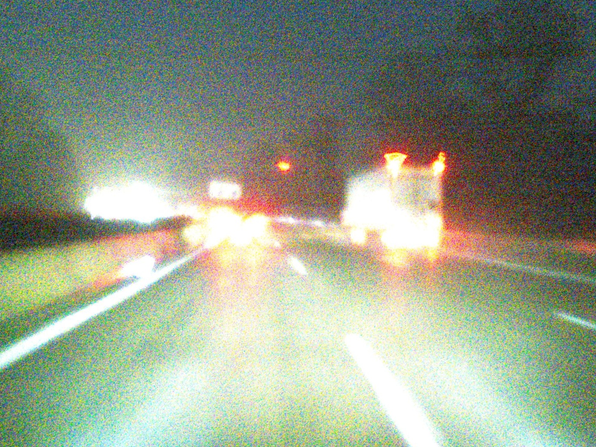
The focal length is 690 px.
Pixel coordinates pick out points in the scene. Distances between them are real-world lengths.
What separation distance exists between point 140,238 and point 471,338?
608 inches

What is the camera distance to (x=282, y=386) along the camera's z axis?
21.1 ft

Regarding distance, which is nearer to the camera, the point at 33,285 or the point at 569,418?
the point at 569,418

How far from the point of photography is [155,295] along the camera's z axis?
13.4 m

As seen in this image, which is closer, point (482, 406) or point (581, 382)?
point (482, 406)

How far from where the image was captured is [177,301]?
12.6m

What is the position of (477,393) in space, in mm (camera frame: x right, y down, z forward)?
(1615, 1451, 6209)

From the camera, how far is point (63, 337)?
29.3 feet

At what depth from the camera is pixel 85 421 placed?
17.4ft

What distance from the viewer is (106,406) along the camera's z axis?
19.0 feet

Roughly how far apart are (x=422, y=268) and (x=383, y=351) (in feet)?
80.5

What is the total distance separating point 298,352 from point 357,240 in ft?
115

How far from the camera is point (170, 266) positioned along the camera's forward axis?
21.5 metres

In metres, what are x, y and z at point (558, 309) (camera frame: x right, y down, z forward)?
(4.48, 1.40, 11.86)

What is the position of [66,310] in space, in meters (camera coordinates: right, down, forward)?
(-3.83, 1.37, 11.54)

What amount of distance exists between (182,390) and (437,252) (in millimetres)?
27050

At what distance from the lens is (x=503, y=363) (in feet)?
24.6

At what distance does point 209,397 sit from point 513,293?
32.1ft

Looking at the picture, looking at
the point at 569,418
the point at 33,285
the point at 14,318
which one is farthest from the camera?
the point at 33,285

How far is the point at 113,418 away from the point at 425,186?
2791 cm

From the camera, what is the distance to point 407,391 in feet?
20.6

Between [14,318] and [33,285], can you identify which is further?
[33,285]

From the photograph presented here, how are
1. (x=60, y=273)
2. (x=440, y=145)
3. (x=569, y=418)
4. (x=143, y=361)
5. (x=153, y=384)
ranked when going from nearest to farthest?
(x=569, y=418) → (x=153, y=384) → (x=143, y=361) → (x=60, y=273) → (x=440, y=145)
